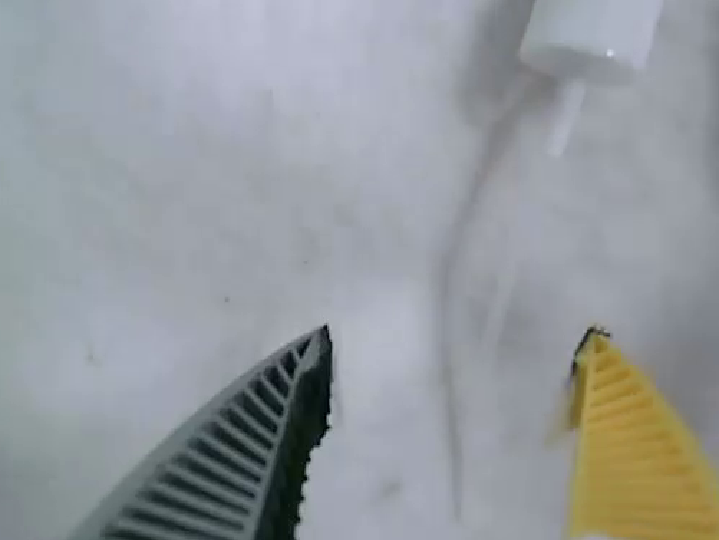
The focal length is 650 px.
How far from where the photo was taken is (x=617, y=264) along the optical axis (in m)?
0.137

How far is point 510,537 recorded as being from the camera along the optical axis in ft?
0.490

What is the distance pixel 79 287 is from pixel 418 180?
3.19 inches

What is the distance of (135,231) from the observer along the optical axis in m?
0.148

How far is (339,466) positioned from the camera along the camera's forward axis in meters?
0.151

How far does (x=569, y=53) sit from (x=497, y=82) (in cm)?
1.7

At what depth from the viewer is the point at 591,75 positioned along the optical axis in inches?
4.89

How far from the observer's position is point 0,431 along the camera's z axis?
160mm

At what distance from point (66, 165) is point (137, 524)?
3.65 inches

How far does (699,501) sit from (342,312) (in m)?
0.079

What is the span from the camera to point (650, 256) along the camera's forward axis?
0.136m

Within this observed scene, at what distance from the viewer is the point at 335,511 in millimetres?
153

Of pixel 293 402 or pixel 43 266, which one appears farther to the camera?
pixel 43 266

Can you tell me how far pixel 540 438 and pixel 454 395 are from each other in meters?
0.021

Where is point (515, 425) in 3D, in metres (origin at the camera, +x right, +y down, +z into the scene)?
(0.035, 0.035, 0.145)

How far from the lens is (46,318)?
15.3 cm

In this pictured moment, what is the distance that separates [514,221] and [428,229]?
1.8 cm

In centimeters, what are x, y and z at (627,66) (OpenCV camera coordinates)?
(4.9, -3.7, 11.7)

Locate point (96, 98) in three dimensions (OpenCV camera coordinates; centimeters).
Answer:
(-5.7, -3.7, 14.3)

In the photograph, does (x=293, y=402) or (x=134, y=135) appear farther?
(x=134, y=135)
